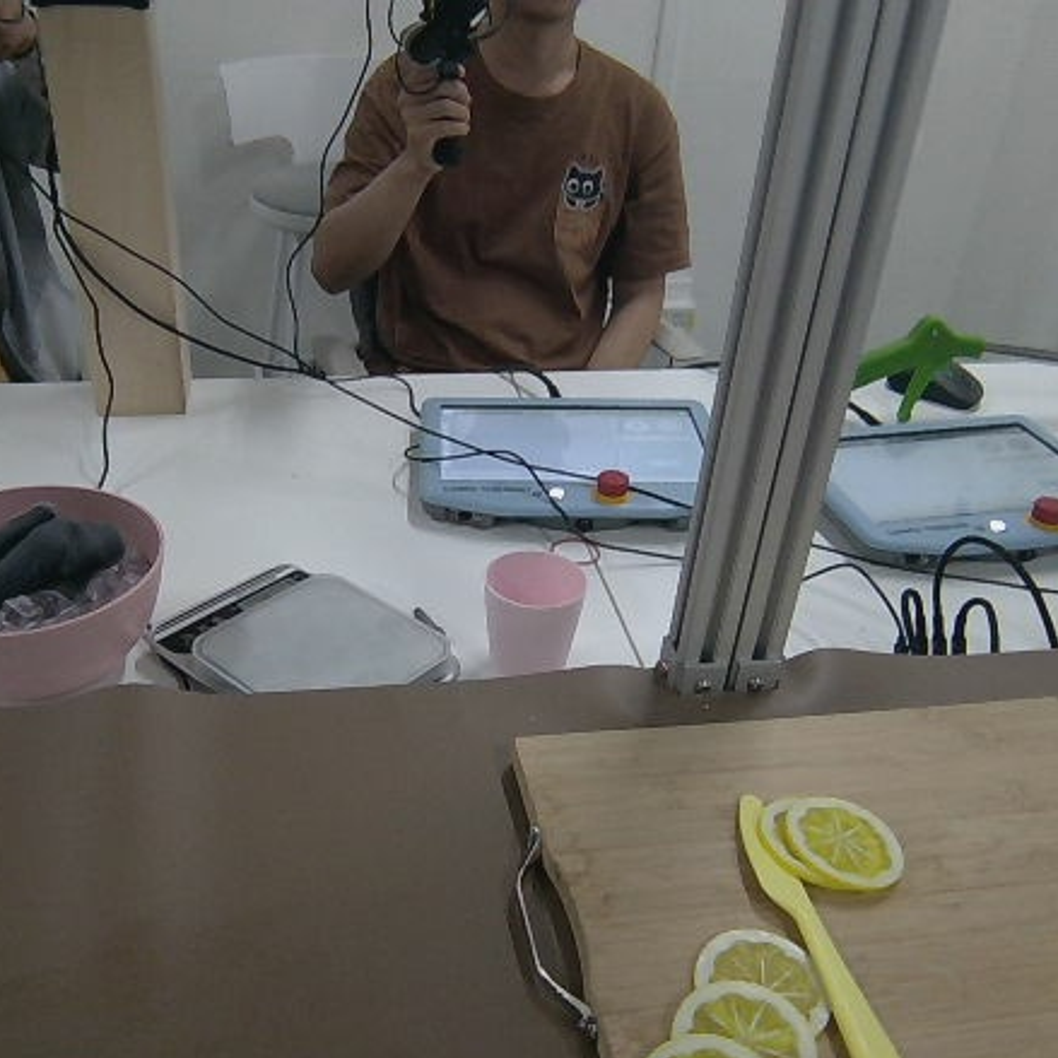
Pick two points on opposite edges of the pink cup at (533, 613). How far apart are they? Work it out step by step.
True size: about 6.4 cm
Edges: (488, 613), (579, 613)
Apparent size = 579 - 488 = 91 px
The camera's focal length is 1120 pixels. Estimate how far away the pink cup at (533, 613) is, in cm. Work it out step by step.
Depth = focal length * true size / apparent size = 1120 * 6.4 / 91 = 78.8 cm
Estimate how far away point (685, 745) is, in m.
0.608
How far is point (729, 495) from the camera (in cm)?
59.4
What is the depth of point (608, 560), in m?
0.980
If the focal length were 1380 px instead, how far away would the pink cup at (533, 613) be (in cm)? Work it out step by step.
Depth = focal length * true size / apparent size = 1380 * 6.4 / 91 = 97.1 cm
